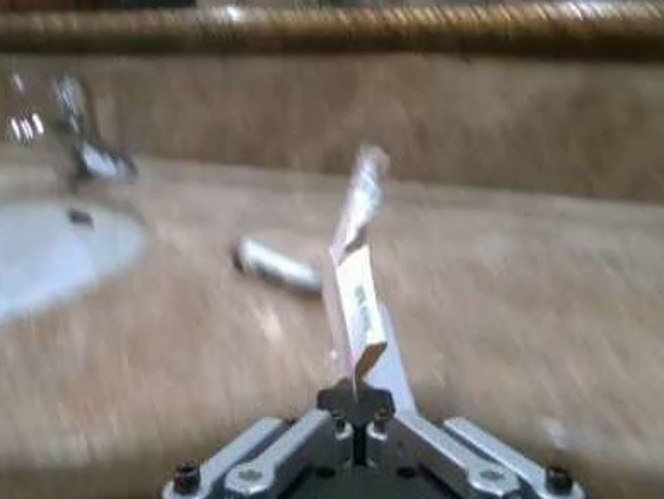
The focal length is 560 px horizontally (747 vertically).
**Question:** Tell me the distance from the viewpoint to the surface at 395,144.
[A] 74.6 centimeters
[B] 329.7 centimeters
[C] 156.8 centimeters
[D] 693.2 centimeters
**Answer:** [A]

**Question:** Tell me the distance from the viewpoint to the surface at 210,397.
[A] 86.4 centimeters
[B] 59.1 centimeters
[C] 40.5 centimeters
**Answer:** [C]

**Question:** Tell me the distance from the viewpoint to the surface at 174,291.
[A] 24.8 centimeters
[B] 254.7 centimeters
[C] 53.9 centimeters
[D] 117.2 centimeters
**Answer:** [C]

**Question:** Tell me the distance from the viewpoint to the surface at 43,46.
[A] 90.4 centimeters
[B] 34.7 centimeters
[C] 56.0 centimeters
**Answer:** [A]

